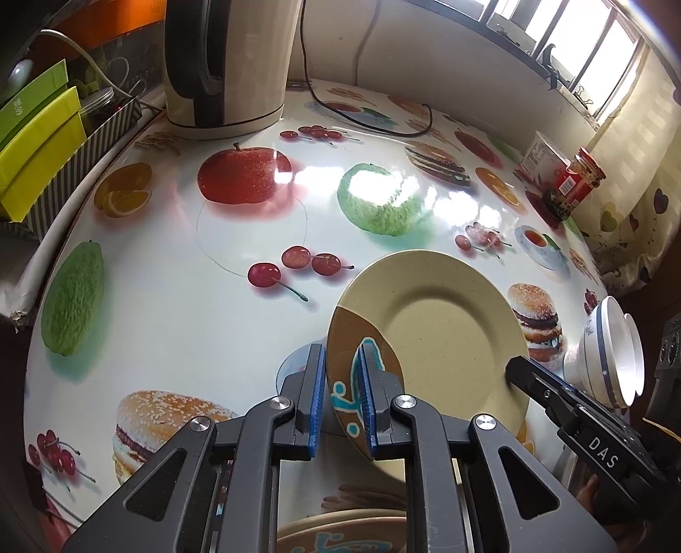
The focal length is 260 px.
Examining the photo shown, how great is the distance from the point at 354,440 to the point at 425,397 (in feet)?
0.174

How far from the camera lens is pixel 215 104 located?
7.14 inches

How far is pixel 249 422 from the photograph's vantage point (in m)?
0.067

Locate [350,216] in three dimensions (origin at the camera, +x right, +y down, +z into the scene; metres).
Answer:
(0.009, -0.054, 0.201)

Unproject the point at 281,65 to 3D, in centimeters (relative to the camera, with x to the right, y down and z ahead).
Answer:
(-5.8, -22.4, 19.2)

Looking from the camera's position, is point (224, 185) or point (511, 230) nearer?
point (224, 185)

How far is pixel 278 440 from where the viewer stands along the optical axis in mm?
65

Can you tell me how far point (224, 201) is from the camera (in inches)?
7.12

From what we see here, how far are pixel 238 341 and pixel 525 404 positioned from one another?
0.191 meters

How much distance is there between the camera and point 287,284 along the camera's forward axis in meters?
0.162

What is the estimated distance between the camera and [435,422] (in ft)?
0.218

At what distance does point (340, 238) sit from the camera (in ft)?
0.617

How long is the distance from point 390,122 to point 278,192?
225 mm

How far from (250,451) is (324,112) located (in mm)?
352

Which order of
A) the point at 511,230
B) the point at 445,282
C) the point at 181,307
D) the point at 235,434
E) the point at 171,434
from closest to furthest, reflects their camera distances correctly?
1. the point at 235,434
2. the point at 171,434
3. the point at 181,307
4. the point at 445,282
5. the point at 511,230

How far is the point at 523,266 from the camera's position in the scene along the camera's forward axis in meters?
0.233

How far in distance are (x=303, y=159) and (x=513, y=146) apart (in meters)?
0.542

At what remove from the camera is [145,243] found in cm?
15.0

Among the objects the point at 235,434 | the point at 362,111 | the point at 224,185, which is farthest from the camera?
the point at 362,111

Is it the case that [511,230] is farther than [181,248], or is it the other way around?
[511,230]

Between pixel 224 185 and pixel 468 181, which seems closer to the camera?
pixel 224 185

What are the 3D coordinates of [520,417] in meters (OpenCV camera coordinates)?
(0.122, 0.089, 0.127)

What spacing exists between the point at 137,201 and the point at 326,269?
17.1cm
